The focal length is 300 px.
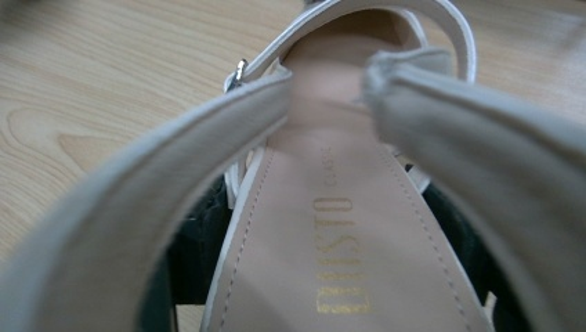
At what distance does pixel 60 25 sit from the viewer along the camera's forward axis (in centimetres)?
22.2

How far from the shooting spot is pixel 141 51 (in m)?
0.200

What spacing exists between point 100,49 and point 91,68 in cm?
2.0

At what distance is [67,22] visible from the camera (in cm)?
22.4

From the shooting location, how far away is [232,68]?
187mm

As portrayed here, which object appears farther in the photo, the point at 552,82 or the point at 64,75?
the point at 64,75

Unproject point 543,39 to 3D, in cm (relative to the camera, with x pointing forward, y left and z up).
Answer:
(18.5, -15.7, 7.9)

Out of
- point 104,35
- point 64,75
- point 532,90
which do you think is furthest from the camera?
point 104,35

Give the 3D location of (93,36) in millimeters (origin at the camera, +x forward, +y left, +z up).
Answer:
(213, 142, 93)

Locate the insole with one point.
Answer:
[332,228]

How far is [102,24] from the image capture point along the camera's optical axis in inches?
8.68

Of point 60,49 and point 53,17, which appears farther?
point 53,17

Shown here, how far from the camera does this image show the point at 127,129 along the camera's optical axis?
0.165 meters

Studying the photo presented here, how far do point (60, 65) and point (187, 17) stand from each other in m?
0.090

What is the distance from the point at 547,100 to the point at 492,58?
0.039 meters

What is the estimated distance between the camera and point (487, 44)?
0.185 m

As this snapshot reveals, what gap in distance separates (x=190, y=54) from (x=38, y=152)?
10.2 cm

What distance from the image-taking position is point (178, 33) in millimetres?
208
